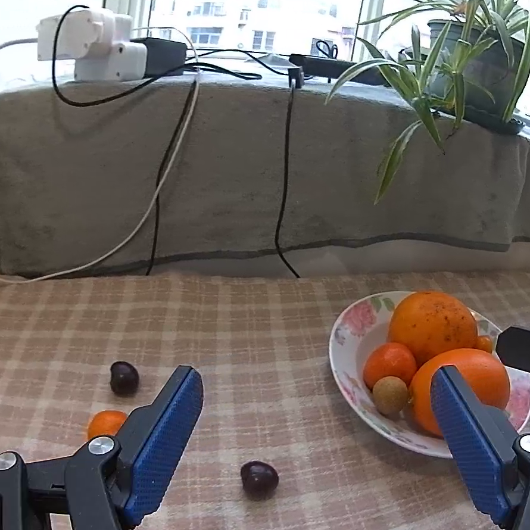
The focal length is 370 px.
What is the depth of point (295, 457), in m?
0.227
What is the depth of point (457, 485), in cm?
21.4
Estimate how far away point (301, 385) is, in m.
0.280
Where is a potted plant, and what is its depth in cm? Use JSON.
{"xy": [488, 18], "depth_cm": 29.4}
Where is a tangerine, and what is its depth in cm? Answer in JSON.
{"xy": [431, 322], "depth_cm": 27.7}
